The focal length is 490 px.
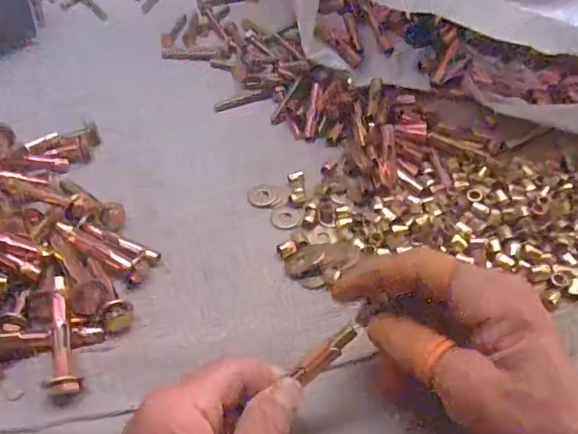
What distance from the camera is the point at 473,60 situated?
16.68 inches

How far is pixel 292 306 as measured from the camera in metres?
0.295

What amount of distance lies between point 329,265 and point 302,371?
0.095 metres

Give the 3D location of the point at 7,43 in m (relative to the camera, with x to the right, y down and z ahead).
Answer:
(-0.272, -0.167, 0.473)

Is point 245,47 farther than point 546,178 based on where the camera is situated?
Yes

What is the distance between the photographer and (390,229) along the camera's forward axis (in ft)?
1.076

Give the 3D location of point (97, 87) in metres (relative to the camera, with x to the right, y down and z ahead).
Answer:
(-0.173, -0.117, 0.443)

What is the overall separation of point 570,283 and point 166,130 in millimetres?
317

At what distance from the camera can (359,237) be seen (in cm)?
32.2

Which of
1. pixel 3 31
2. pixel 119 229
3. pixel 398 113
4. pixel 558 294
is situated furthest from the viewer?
pixel 3 31

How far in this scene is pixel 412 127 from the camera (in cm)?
38.3

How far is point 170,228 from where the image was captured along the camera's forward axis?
0.338 meters

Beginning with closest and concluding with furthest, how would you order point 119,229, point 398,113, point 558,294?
point 558,294
point 119,229
point 398,113

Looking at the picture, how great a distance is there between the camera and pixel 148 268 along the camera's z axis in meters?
0.308

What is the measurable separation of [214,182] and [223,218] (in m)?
0.039

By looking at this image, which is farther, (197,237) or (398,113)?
(398,113)

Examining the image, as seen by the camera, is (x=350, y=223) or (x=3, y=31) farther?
(x=3, y=31)

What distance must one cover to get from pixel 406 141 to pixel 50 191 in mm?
262

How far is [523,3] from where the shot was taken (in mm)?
372

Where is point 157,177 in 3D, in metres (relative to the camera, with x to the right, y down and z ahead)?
(-0.100, -0.030, 0.373)

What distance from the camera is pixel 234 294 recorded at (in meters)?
0.303

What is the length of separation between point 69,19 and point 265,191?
0.337 m

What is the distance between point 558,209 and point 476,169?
63 millimetres
